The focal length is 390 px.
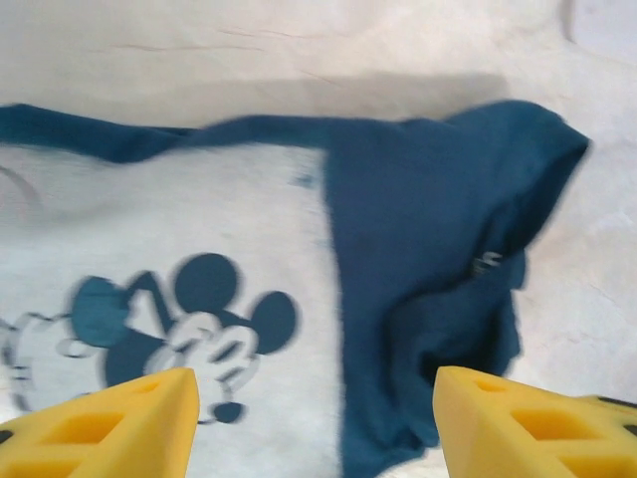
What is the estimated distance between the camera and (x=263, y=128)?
167 millimetres

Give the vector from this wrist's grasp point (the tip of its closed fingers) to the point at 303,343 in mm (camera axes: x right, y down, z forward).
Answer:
(-5, 13, 92)

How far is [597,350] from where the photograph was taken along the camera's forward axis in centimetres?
38.8

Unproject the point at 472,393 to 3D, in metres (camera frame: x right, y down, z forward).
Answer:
(0.031, 0.029, 0.074)

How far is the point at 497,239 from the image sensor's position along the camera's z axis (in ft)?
0.790

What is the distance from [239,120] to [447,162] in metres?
0.112

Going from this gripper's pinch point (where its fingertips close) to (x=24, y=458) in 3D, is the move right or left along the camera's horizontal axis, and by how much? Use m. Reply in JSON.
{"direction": "left", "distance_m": 0.044}

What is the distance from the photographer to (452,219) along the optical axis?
0.218 m

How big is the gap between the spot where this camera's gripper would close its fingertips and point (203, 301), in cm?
8.1

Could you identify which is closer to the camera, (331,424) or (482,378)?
(482,378)

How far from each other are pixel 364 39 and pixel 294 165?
90 millimetres

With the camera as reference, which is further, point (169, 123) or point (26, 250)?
point (169, 123)

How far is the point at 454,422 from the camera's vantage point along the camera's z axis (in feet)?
0.270

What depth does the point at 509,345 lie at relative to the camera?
223 mm

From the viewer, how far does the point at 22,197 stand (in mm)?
144

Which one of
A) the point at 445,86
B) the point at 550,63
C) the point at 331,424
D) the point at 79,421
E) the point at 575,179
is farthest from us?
the point at 575,179

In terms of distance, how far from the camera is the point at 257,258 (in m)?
0.168

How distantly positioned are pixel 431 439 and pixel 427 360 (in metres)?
0.054

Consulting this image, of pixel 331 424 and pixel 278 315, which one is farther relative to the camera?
pixel 331 424

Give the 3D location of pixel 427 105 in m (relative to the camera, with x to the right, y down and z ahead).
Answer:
(0.069, -0.082, 0.236)

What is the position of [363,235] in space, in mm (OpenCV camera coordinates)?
(25, -2, 195)

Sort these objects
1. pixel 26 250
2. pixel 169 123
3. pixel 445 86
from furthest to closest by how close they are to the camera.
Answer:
1. pixel 445 86
2. pixel 169 123
3. pixel 26 250

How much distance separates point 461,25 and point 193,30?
168 millimetres

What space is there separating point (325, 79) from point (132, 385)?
0.170m

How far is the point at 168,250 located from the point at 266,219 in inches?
1.65

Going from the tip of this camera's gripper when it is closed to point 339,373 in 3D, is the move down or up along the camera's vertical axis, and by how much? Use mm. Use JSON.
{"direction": "down", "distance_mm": 34}

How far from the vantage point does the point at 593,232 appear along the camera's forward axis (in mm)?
353
